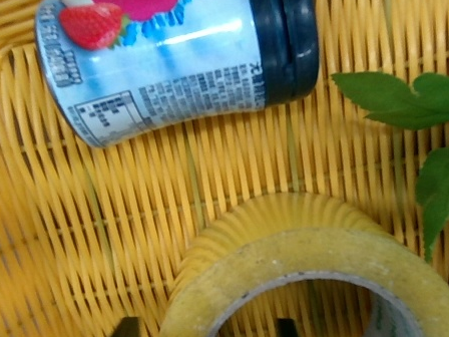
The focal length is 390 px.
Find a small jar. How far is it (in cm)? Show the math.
Pixel: (216, 37)
Edge pixels: (46, 79), (314, 13)
Size in pixels = √((314 − 46)² + (79 − 13)²) = 276 px
Physical size ≈ 7.8 cm
Depth = focal length × physical size ÷ size in pixels = 390 × 7.8 ÷ 276 = 11.0 cm
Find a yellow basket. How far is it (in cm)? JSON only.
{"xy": [25, 211], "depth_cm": 16.7}
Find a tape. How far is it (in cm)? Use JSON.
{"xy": [281, 241], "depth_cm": 12.2}
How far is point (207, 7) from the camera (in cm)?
10.6
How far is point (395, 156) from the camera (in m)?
0.16
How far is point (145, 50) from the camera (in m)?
0.11
